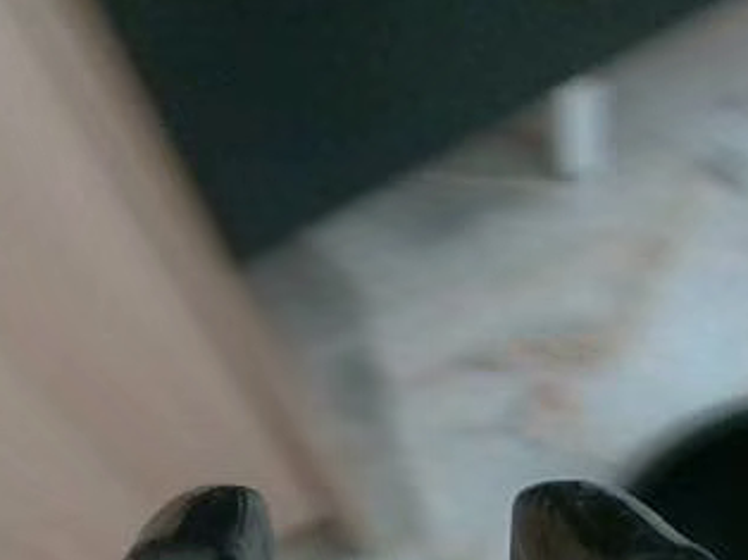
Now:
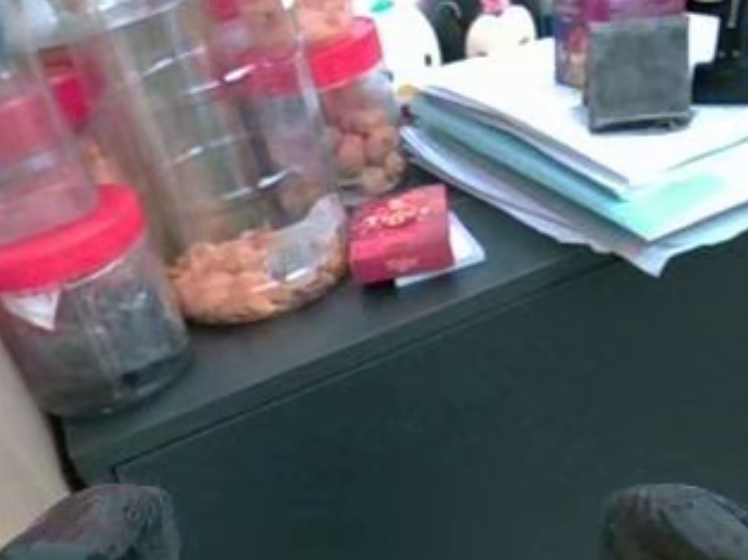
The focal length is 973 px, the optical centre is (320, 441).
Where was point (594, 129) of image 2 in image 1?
out of view
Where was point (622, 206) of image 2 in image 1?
out of view
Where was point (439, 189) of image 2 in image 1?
out of view
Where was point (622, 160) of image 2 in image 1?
out of view
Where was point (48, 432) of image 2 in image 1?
out of view
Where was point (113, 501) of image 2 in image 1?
on the gripper
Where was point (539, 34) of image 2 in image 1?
out of view
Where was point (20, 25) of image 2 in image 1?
out of view
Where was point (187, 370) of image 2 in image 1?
out of view
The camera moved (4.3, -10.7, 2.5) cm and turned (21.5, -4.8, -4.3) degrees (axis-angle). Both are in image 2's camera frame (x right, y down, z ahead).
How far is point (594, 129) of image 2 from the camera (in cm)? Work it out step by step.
Same point in image 1: out of view, so can't triangulate
Estimated depth: about 56.8 cm
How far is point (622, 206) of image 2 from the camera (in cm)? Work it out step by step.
Same point in image 1: out of view, so can't triangulate
Estimated depth: about 52.7 cm
